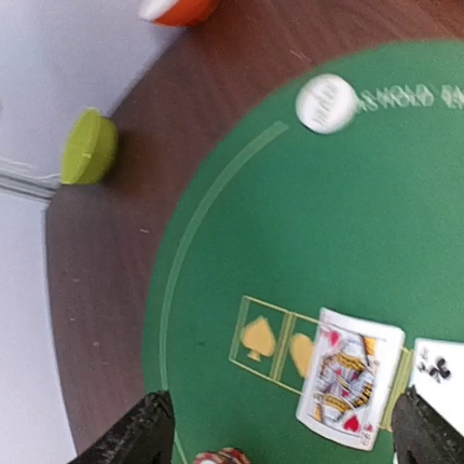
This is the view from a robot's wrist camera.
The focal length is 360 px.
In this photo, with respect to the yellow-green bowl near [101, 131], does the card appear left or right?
Right
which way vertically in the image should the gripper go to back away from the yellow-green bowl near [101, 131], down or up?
Down
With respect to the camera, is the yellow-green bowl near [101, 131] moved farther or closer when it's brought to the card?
Closer
